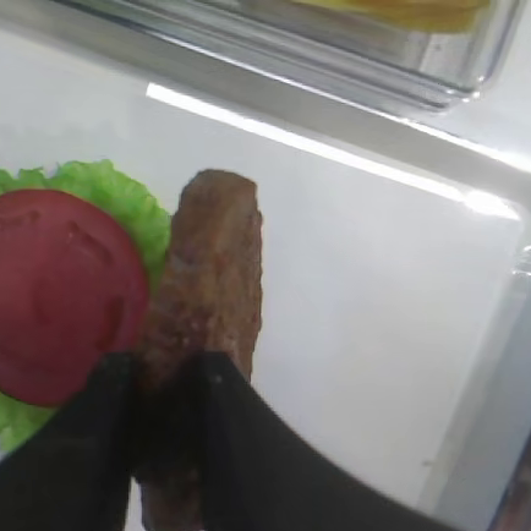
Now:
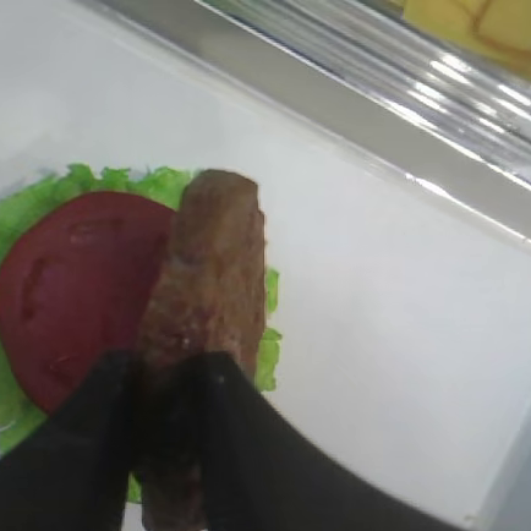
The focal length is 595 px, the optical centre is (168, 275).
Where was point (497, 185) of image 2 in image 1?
[404, 132]
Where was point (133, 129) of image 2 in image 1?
[58, 129]
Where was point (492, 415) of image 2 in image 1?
[440, 360]
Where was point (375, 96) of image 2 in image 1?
[258, 66]
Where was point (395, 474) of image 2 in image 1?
[345, 424]
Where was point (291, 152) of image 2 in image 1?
[205, 129]
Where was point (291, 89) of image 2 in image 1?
[192, 71]
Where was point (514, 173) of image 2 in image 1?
[411, 118]
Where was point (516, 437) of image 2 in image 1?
[469, 381]
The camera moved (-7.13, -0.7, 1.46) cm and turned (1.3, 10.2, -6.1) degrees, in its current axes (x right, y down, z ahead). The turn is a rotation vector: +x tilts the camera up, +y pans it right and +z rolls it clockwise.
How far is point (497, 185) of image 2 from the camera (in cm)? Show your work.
In image 1: (404, 132)
Lens distortion: small
Corrected for the turn = (404, 132) rotated by (-1.3, -10.2, 6.1) degrees = (300, 172)
Parallax in x = 300 - 497 = -197 px
Pixels from centre = 300 - 168 = 132 px
Depth = (focal length × move right - pixels from centre × move ahead) / parallax = (595 × (-7.13) - 132 × 1.46) / (-197) = (-4242.35 - 192.72) / (-197) = -4435.07 / (-197) = 22.5 cm
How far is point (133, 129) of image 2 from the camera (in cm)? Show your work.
In image 1: (58, 129)
Lens distortion: small
Corrected for the turn = (58, 129) rotated by (-1.3, -10.2, 6.1) degrees = (-39, 119)
Parallax in x = -39 - 133 = -172 px
Pixels from centre = -39 - 168 = -207 px
Depth = (focal length × move right - pixels from centre × move ahead) / parallax = (595 × (-7.13) - (-207) × 1.46) / (-172) = (-4242.35 - (-302.22)) / (-172) = -3940.13 / (-172) = 22.9 cm
